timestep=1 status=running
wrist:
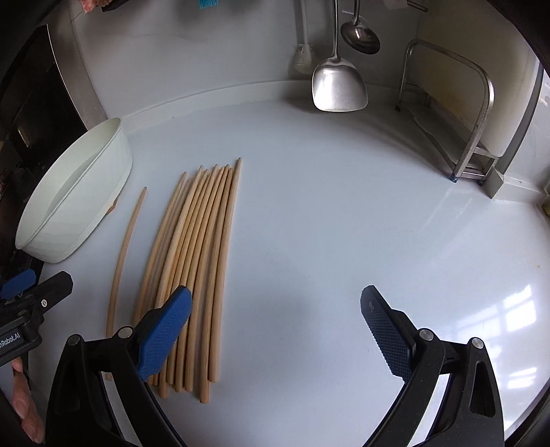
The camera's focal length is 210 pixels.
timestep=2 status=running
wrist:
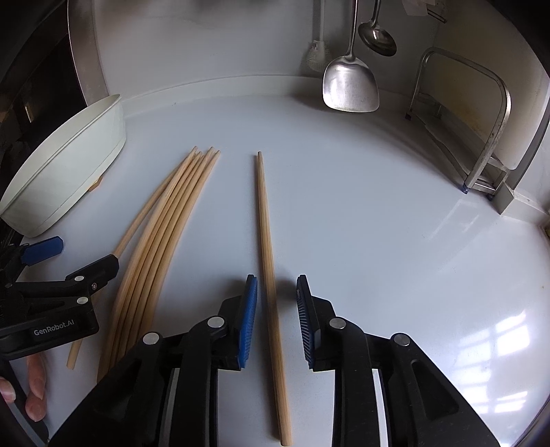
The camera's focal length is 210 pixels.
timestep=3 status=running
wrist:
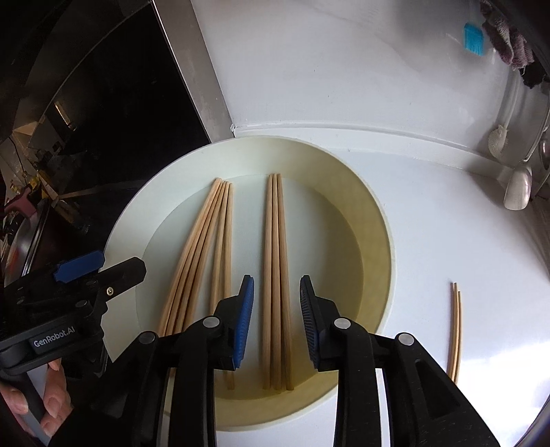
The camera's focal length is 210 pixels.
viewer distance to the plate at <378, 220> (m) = 0.152
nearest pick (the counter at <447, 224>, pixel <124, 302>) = pixel <124, 302>
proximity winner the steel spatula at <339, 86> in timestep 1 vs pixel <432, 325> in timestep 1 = pixel <432, 325> in timestep 1
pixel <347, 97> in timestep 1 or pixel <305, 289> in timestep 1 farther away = pixel <347, 97> in timestep 1
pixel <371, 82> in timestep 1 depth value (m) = 0.307
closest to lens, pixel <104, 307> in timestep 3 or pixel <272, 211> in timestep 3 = pixel <104, 307> in timestep 3
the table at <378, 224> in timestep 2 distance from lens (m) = 0.159
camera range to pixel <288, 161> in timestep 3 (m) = 0.237
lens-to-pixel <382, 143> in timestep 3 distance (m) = 0.284
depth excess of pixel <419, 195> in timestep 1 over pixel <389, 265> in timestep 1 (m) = 0.038
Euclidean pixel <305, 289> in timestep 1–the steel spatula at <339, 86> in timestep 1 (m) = 0.302
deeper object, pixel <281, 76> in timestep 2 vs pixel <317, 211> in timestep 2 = pixel <281, 76> in timestep 2
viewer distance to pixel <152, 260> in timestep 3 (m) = 0.229
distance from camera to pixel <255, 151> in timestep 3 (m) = 0.242
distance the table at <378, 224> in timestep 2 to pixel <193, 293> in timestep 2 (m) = 0.149
